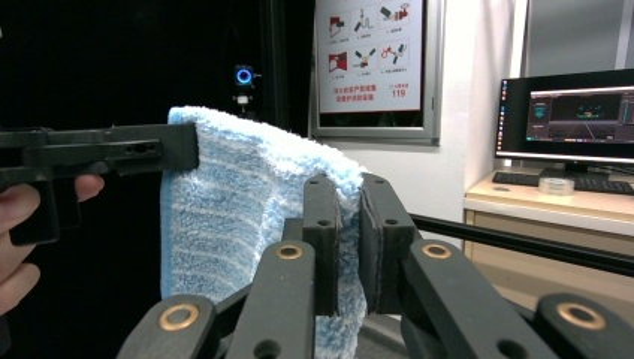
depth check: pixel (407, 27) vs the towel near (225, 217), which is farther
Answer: Pixel (407, 27) is deeper.
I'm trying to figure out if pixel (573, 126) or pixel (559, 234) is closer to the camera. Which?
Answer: Pixel (559, 234) is in front.
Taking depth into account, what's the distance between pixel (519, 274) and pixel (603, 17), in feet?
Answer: Estimated: 3.7 ft.
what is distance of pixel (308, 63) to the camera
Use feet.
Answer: I'd estimate 4.7 ft.
